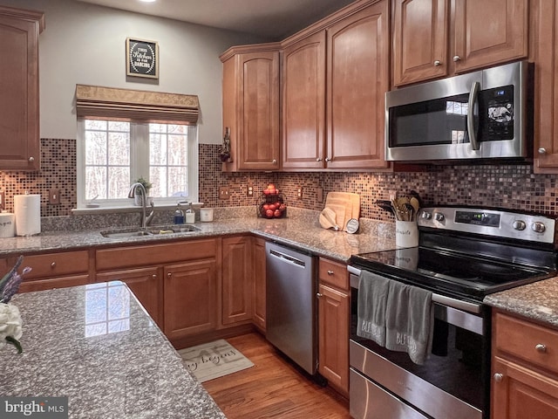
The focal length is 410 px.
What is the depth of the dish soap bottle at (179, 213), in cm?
348.4
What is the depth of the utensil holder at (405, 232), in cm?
242.8
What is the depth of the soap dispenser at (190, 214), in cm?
351.8
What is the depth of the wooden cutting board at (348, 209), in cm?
304.9
